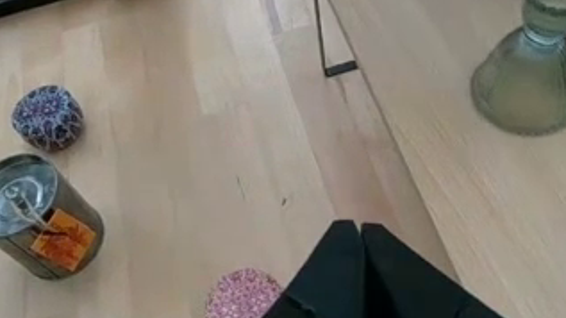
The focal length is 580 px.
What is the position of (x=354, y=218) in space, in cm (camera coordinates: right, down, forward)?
(6.3, 5.2, 50.6)

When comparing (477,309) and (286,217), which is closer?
(477,309)

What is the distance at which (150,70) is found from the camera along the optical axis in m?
0.641

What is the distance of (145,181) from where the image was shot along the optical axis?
0.563 m

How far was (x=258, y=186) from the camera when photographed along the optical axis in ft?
1.772

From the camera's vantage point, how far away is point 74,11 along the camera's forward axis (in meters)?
0.714

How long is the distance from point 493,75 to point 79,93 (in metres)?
0.452

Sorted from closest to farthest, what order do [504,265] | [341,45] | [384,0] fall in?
[504,265], [384,0], [341,45]

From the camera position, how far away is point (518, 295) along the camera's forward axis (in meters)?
0.306

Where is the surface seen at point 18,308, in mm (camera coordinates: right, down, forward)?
(-229, 129, 512)

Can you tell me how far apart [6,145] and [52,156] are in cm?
6.0

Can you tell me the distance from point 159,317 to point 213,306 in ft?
0.226

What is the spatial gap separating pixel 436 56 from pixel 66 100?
366 mm

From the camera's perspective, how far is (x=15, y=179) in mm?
474

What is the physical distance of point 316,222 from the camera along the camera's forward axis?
51.0 cm

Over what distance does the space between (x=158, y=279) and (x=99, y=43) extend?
1.020 feet

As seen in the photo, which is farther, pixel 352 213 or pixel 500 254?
pixel 352 213

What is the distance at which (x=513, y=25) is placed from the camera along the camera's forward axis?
0.406 metres

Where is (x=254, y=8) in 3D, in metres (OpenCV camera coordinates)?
(-0.032, -0.175, 0.668)

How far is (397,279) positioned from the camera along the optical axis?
80 mm

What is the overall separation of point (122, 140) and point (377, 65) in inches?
11.85

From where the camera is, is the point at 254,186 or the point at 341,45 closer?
the point at 254,186

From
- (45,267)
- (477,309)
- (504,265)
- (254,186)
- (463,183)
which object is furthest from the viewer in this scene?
(254,186)
